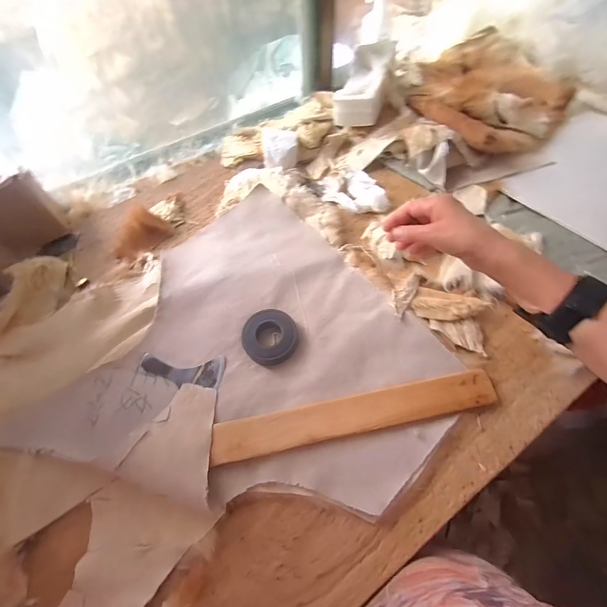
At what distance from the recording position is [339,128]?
0.71 meters

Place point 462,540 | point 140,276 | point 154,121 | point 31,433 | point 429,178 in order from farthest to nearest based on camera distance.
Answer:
point 154,121 > point 462,540 > point 429,178 > point 140,276 > point 31,433

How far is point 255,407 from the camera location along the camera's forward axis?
1.519ft

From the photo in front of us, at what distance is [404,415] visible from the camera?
441 millimetres

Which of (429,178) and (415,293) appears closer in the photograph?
(415,293)

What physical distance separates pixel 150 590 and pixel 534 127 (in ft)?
3.21

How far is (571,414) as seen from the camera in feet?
3.71

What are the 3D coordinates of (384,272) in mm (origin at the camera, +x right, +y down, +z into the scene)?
(146, -56, 568)

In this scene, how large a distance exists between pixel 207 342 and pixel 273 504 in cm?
24.8

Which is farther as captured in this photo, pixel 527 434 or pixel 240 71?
pixel 240 71

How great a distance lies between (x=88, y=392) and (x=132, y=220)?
0.31 metres

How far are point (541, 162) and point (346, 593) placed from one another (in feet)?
2.56

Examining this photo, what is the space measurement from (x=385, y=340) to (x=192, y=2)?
6.263 ft

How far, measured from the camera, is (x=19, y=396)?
1.492 feet

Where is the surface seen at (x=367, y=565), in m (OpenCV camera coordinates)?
(0.078, 0.318, 0.381)

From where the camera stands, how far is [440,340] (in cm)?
49.5

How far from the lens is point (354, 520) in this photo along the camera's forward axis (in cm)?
40.0

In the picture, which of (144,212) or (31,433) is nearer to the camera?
(31,433)

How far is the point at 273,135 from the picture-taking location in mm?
649

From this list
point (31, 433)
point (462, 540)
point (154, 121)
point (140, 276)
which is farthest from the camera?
point (154, 121)

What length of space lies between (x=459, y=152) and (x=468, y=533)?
120.0cm

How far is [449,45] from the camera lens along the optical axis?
0.74 meters

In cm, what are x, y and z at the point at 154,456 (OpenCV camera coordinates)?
(-19.3, 19.8, 40.8)
